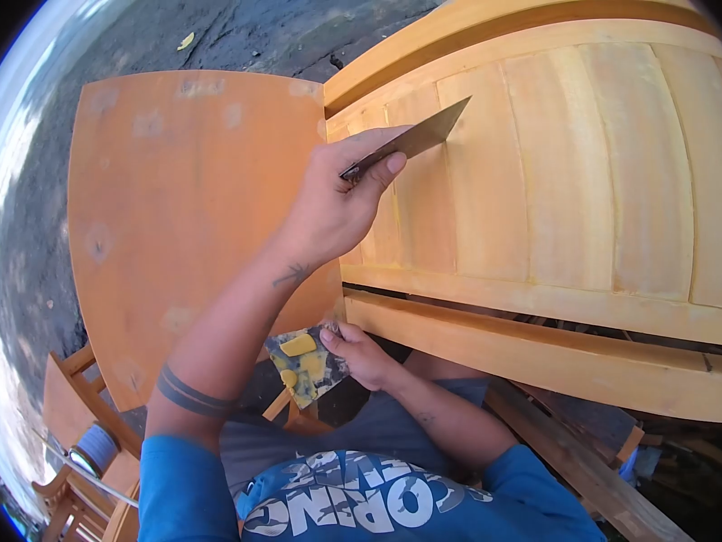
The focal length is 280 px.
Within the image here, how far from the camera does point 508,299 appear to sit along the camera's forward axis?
0.22 metres

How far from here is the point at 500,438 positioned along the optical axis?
28.9 cm

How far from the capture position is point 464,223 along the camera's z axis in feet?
0.80

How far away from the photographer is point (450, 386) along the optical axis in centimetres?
35.3

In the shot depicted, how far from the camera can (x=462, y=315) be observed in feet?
0.97

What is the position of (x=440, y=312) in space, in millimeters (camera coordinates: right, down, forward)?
(94, 48, 317)

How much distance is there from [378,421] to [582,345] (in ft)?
1.07

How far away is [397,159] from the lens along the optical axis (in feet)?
0.63

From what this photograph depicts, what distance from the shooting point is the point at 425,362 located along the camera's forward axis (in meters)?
0.41

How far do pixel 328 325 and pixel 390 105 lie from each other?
0.29 m

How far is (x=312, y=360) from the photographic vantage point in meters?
0.35

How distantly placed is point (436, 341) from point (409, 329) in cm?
4.4

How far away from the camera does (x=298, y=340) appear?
340 mm

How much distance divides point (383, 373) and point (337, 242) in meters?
0.20

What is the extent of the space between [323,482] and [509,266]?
28.9 cm

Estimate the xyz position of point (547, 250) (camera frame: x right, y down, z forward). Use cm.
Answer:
(15.0, -1.8, 18.7)

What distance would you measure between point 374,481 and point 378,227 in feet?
1.00

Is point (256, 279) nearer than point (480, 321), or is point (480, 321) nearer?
point (256, 279)

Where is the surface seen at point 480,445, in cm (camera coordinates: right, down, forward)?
(16.1, 23.5, 29.6)
